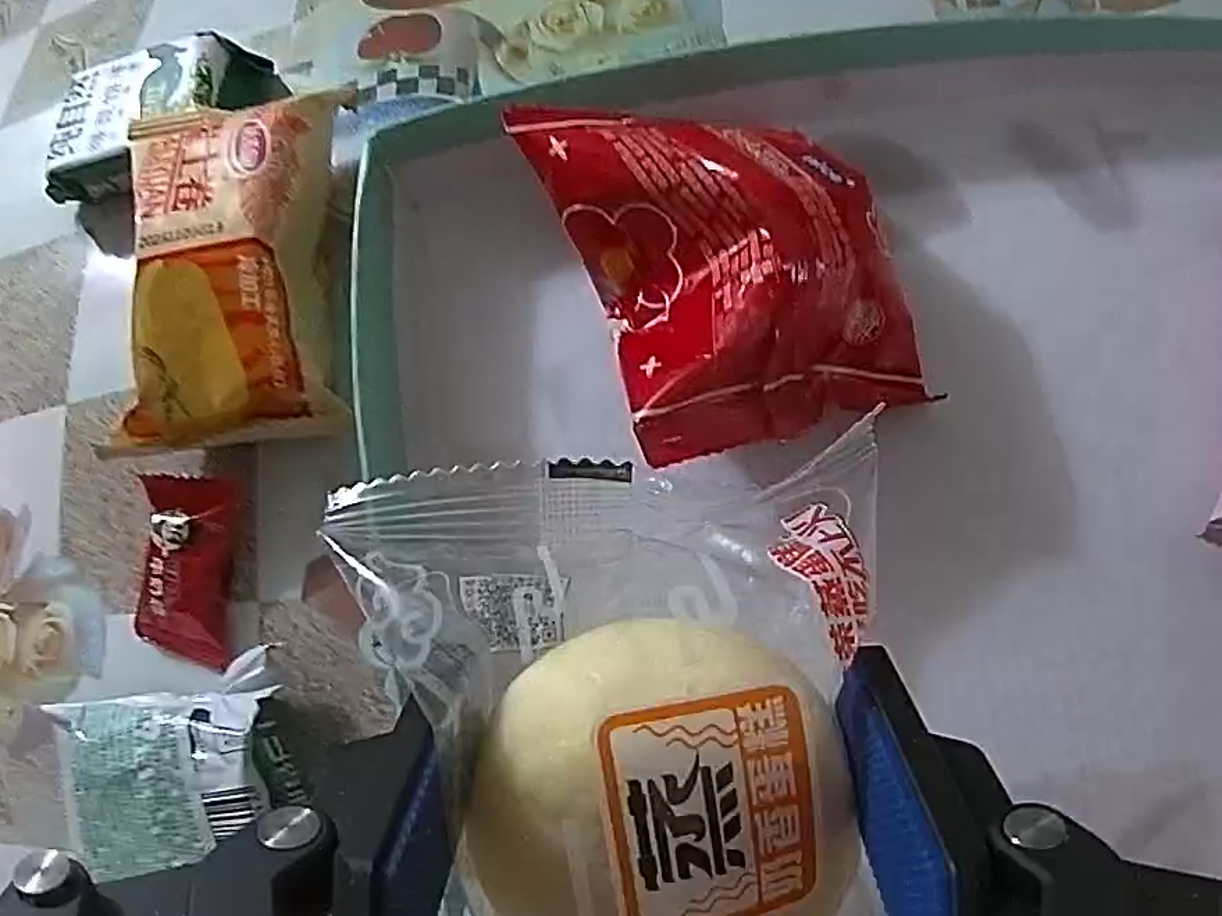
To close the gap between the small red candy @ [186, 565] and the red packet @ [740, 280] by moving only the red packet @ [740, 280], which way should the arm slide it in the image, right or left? Left.
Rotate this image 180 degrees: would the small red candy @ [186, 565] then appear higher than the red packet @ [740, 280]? Yes.
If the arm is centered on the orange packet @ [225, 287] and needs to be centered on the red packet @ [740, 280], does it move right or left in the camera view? Right.
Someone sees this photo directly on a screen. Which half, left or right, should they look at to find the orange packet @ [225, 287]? Left.
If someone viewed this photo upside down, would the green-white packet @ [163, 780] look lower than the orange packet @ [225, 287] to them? No.
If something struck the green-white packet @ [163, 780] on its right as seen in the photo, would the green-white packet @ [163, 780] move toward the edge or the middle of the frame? The edge.
